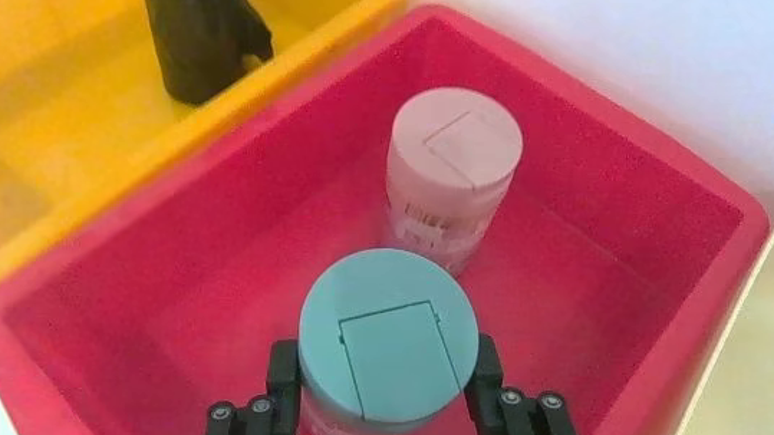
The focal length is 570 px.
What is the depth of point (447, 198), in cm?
20.3
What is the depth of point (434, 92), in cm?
21.7
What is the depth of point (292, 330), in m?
0.252
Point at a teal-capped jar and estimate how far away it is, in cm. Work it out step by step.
Position in the image: (387, 346)
Opposite edges: (363, 424), (412, 253)
Apparent size = sqrt((412 - 363)^2 + (424 - 253)^2) = 178 px
Real size ≈ 4.8 cm
Depth = focal length * real size / apparent size = 570 * 4.8 / 178 = 15.4 cm
